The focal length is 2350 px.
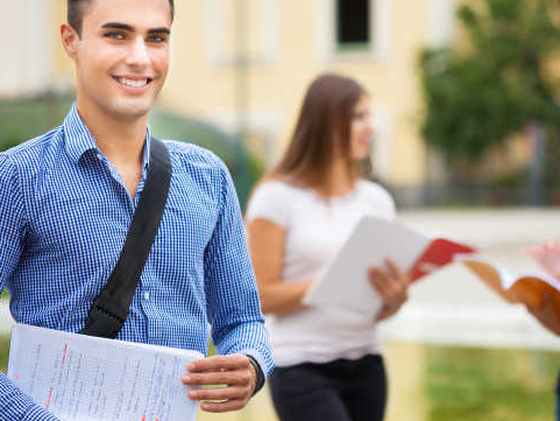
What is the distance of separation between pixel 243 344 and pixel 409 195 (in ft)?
149

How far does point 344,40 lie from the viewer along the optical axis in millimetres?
53045

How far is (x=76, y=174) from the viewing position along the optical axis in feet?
14.3

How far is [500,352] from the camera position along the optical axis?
62.0 ft

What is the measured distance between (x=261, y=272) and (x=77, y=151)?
10.7ft

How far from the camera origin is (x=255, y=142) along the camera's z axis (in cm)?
5180

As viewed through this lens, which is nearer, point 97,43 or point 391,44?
point 97,43

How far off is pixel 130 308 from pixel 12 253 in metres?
0.24

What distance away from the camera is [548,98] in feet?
163

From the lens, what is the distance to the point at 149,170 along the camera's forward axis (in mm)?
4443

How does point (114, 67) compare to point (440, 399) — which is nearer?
point (114, 67)

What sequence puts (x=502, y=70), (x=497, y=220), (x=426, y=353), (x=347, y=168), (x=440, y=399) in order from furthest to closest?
(x=502, y=70) → (x=497, y=220) → (x=426, y=353) → (x=440, y=399) → (x=347, y=168)

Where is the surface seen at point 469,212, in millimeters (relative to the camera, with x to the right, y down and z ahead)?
(3789, 46, 46865)

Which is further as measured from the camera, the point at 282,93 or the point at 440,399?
the point at 282,93

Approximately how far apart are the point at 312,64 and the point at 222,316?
47.9 m

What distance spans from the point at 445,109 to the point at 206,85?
6884 millimetres

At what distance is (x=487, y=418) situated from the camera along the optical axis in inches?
556

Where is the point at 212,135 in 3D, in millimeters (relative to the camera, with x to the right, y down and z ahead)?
(-1175, -1297, 40959)

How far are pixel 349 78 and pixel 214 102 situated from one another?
45.6 metres

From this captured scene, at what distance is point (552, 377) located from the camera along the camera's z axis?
54.2 ft

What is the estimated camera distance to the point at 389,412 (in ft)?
47.7

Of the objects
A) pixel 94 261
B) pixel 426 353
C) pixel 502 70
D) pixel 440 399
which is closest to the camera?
pixel 94 261

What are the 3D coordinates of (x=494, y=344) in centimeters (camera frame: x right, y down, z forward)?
(180, 112, 1970)
